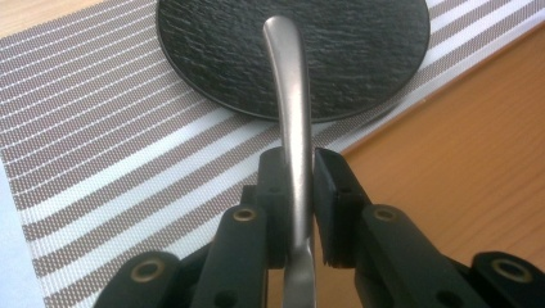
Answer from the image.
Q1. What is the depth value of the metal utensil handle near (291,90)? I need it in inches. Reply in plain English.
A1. Looking through the camera, the metal utensil handle near (291,90) is about 4 inches away.

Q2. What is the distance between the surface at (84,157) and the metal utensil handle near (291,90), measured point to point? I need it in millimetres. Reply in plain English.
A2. The straight-line distance between the surface at (84,157) and the metal utensil handle near (291,90) is 161 millimetres.

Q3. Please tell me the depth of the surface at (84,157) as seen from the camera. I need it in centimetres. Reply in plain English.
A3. The range from the camera to the surface at (84,157) is 19 centimetres.

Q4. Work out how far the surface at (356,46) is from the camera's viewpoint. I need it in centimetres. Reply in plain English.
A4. The surface at (356,46) appears at a camera distance of 22 centimetres.

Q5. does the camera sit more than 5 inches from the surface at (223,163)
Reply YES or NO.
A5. YES

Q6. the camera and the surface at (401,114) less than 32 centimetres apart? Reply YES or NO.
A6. YES

